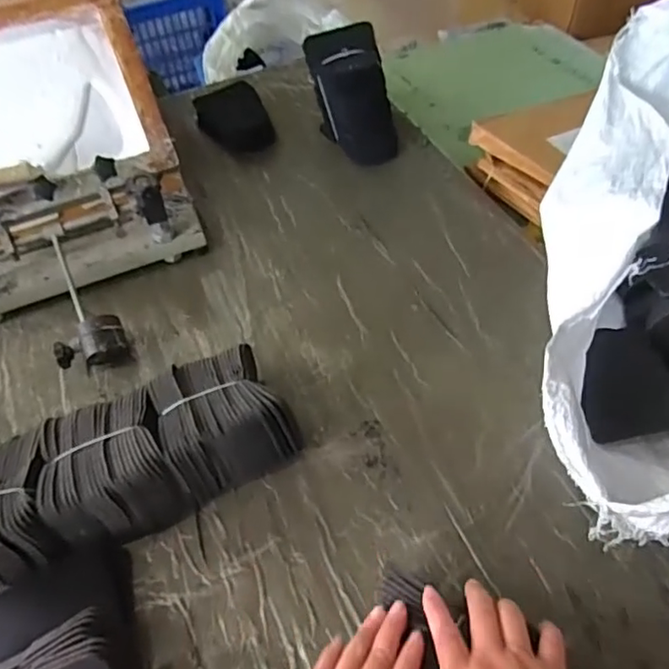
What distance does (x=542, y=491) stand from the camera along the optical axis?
1.927 feet

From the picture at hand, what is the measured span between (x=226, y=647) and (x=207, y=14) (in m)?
2.143

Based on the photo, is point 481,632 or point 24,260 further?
point 24,260

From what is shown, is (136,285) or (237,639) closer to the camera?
(237,639)

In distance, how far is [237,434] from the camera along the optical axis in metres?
0.575

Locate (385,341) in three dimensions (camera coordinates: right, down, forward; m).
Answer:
(0.065, 0.009, 0.730)

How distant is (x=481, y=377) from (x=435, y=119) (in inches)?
24.30

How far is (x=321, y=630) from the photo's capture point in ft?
1.748

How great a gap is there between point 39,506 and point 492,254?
61.3cm

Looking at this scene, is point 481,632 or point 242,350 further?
point 242,350

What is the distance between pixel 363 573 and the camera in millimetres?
559

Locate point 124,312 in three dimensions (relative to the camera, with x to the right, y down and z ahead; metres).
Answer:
(-0.290, -0.031, 0.797)

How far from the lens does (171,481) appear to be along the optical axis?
1.859 ft

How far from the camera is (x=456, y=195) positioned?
0.863 metres

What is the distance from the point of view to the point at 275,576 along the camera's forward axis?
1.865 ft

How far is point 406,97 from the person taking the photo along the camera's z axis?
114.4 centimetres

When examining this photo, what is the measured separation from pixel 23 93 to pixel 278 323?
1.570ft

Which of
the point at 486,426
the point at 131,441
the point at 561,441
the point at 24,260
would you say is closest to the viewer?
the point at 561,441

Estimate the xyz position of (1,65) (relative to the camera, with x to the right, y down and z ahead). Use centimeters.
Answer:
(-45.4, -36.6, 78.5)

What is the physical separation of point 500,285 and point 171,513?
1.602 feet

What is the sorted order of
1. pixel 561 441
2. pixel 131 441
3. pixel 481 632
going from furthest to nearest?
1. pixel 131 441
2. pixel 561 441
3. pixel 481 632

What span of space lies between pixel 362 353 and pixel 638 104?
1.449 ft

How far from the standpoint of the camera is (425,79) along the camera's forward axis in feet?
3.897
